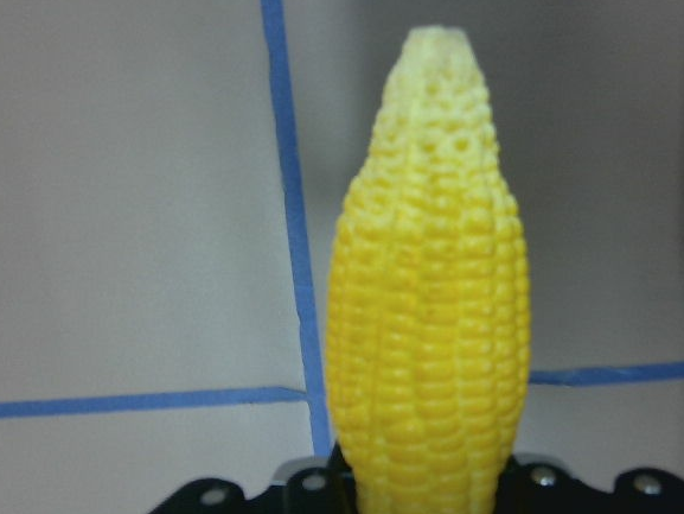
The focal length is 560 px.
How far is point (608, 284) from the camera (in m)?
0.261
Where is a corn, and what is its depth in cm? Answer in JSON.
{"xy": [428, 350], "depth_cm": 11.3}
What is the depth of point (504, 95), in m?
0.238
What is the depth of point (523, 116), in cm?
24.1
